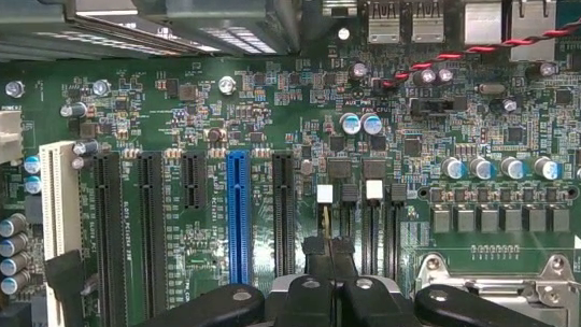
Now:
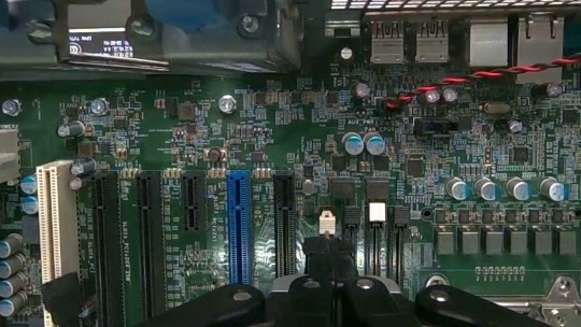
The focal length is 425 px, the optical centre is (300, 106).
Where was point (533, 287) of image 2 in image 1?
[527, 265]
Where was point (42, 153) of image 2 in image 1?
[45, 134]
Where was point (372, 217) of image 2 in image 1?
[369, 195]
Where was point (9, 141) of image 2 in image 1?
[12, 121]
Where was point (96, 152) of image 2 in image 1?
[98, 133]
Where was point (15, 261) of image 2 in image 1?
[18, 241]
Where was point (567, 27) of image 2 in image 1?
[559, 7]
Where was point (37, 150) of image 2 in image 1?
[39, 131]
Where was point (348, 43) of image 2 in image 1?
[345, 24]
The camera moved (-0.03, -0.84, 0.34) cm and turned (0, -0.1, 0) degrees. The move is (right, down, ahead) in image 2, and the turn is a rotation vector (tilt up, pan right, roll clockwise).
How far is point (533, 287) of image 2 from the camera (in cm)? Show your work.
Same point in image 1: (527, 265)
Lens distortion: small
Corrected for the turn = (527, 265) rotated by (0, 0.1, 0) degrees = (528, 265)
Shift in y = 265 - 287 = -22 px
Pixels from centre = 265 - 106 = 159 px
Depth = (focal length * move down - pixels from centre * move ahead) / shift = (425 * (-0.84) - 159 * 0.34) / (-22) = (-357 - 54.06) / (-22) = -411.06 / (-22) = 18.7 cm
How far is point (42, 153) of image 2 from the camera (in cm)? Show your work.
Same point in image 1: (45, 134)
Lens distortion: small
Corrected for the turn = (45, 134) rotated by (0, 0.1, 0) degrees = (46, 134)
Shift in y = 134 - 153 = -19 px
Pixels from centre = 134 - 106 = 28 px
Depth = (focal length * move down - pixels from centre * move ahead) / shift = (425 * (-0.84) - 28 * 0.34) / (-19) = (-357 - 9.52) / (-19) = -366.52 / (-19) = 19.3 cm
